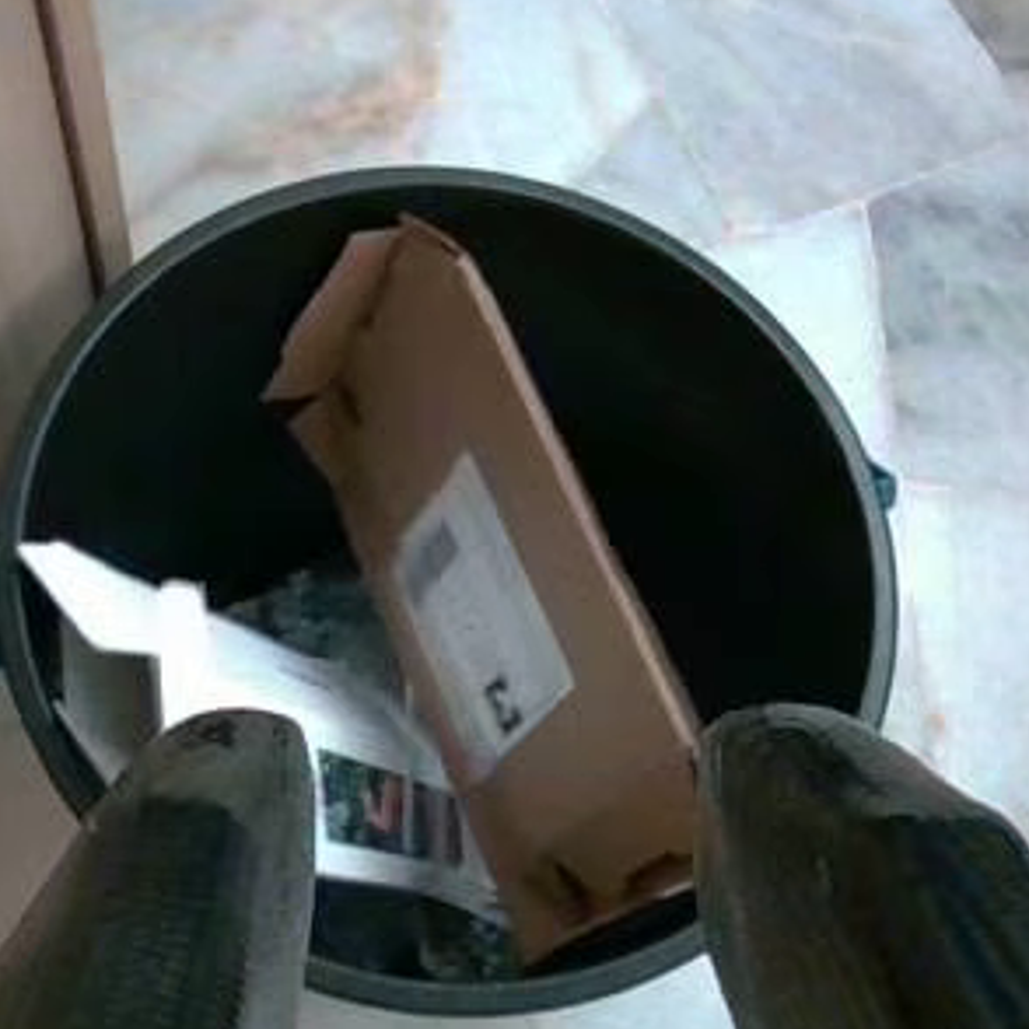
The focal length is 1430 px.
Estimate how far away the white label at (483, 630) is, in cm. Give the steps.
Physical size ≈ 9.4 cm
Endpoints: (431, 499), (524, 733)
Apparent size = √((524 − 431)² + (733 − 499)²) = 252 px
Distance = focal length × physical size / apparent size = 1430 × 9.4 / 252 = 53.3 cm
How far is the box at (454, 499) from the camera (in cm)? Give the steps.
Physical size ≈ 25.3 cm
Endpoints: (344, 256), (640, 906)
Apparent size = √((640 − 344)² + (906 − 256)²) = 714 px
Distance = focal length × physical size / apparent size = 1430 × 25.3 / 714 = 50.7 cm
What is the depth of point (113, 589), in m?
0.435
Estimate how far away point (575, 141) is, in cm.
85.5
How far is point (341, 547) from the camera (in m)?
0.681
